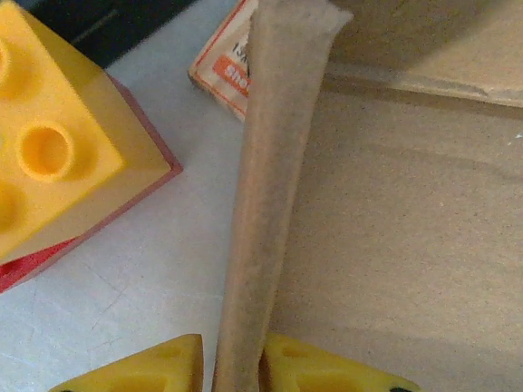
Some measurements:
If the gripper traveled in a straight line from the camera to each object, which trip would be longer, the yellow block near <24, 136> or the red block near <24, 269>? The red block
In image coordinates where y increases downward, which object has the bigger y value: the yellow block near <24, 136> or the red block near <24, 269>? The red block
